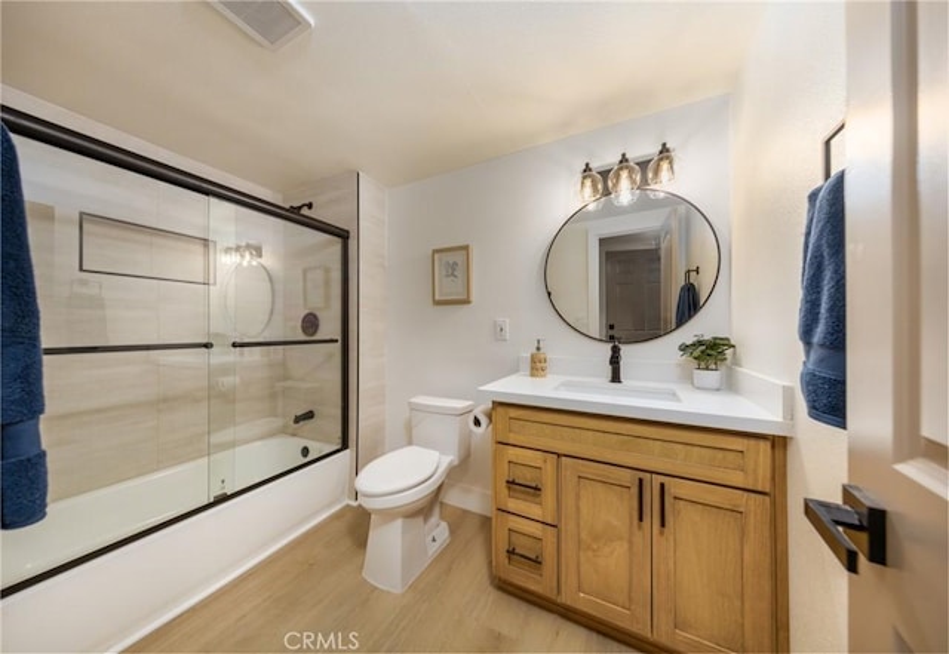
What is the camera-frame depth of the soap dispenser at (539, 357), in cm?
170.7
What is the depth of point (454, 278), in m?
2.061
